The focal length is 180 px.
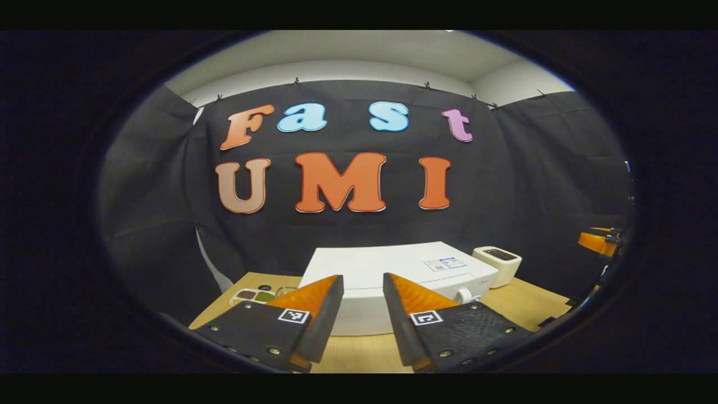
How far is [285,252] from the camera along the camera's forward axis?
0.754m

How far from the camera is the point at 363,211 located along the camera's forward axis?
2.421 ft

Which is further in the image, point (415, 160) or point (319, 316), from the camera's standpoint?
point (415, 160)

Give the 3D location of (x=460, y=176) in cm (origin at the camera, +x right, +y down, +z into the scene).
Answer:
(44.9, -14.7, 69.7)

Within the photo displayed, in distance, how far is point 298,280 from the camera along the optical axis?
74.4cm

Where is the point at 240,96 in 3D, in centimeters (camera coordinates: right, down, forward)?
(-64.9, -67.6, 64.1)

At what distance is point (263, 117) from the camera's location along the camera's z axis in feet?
2.207

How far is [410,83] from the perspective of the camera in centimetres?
76.6

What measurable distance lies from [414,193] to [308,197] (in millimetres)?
444

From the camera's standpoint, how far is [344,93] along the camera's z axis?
707 millimetres

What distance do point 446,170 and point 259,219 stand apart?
0.863 metres

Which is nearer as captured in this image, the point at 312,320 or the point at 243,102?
the point at 312,320

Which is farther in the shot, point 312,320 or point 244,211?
point 244,211

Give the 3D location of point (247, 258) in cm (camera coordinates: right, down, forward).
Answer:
(-55.7, 29.9, 73.2)

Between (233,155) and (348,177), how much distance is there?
1.890ft

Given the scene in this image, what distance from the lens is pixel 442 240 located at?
705mm

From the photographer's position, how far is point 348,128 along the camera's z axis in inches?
28.77

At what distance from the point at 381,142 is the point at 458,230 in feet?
1.802

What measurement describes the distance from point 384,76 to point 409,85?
17.2cm

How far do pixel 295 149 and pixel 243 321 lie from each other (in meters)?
0.772

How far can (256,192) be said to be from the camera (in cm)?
70.2
